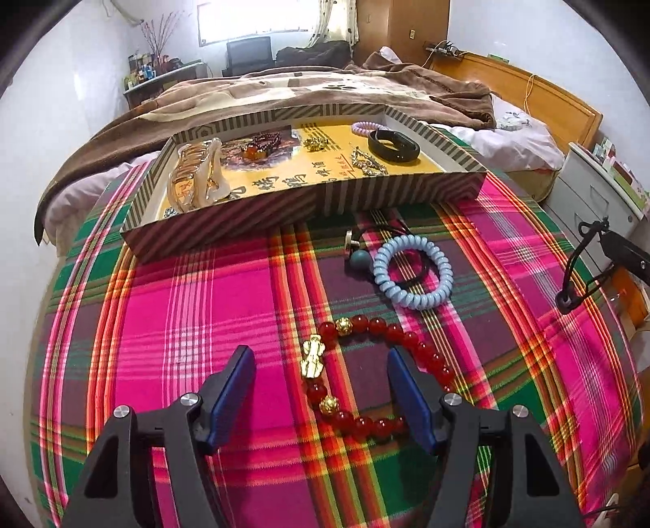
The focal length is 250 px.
Question: What's the distance from my viewpoint to the spot at column 331, row 118?
Answer: 31.6 cm

Question: What distance is the spot at column 256, row 104 from the camera at?
Answer: 57.1 cm

Question: Work out how far the spot at column 129, row 351 is from the spot at column 267, row 122.
Answer: 33.0 cm

Question: Which object lies further away from the lens, the spot at column 267, row 122 or the spot at column 129, row 351?
Answer: the spot at column 267, row 122

Question: please estimate depth for the spot at column 364, row 135
Answer: 28.6 cm

